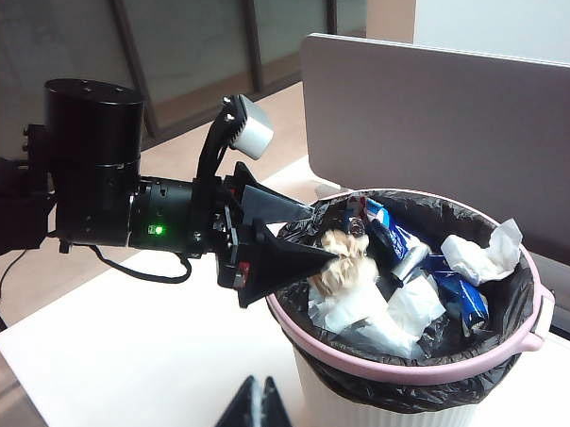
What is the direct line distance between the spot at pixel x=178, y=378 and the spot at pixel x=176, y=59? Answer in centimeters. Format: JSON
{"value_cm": 289.7}
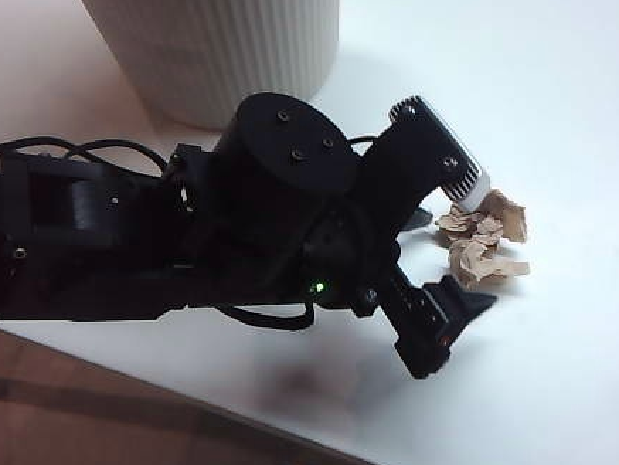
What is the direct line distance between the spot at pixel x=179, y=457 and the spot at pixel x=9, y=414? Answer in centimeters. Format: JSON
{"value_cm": 33.2}
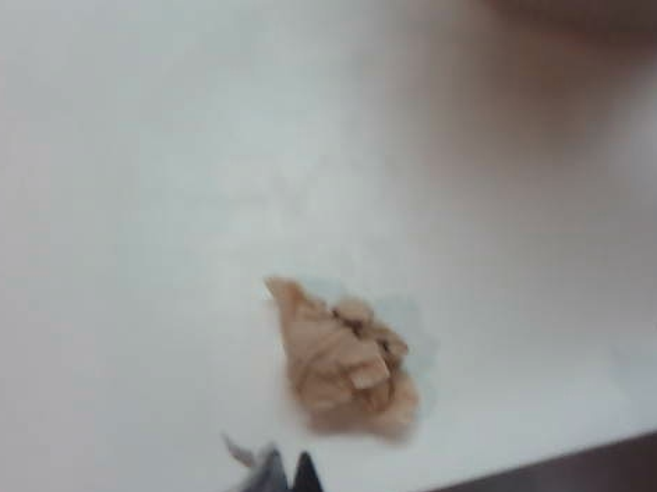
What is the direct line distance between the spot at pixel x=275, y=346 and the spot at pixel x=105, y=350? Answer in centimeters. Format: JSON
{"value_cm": 7.7}
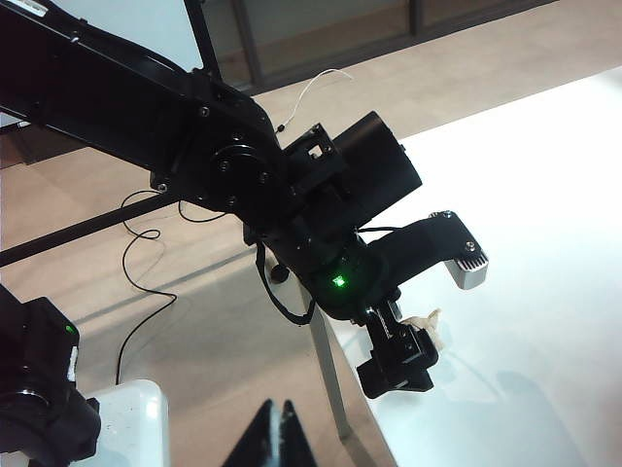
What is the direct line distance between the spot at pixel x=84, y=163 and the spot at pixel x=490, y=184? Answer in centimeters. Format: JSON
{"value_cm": 230.5}
